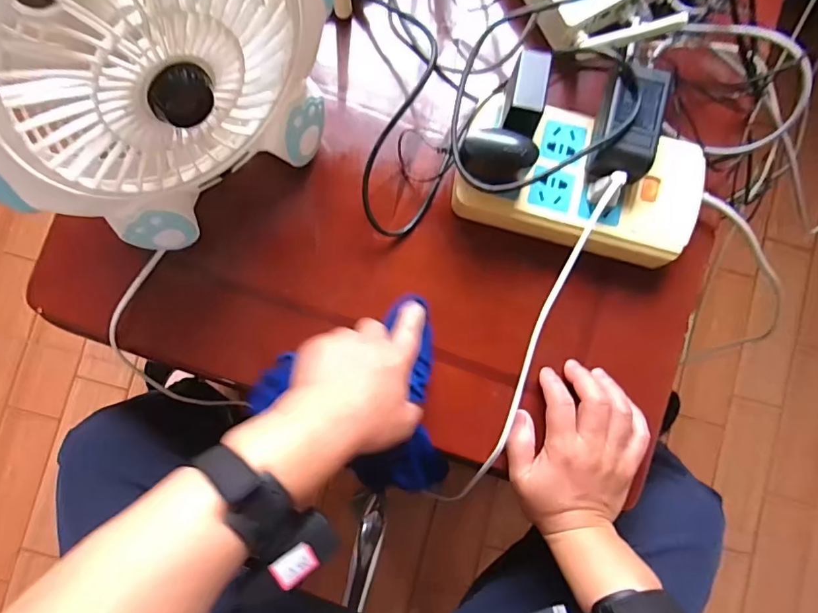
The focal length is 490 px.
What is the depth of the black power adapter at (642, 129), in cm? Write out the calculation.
Edge pixels: (656, 68), (629, 183)
Actual size ~ 9.4 cm
Size in pixels = sqrt((656 - 629)**2 + (183 - 68)**2) = 118 px
Distance = focal length * actual size / size in pixels = 490 * 9.4 / 118 = 39.0 cm
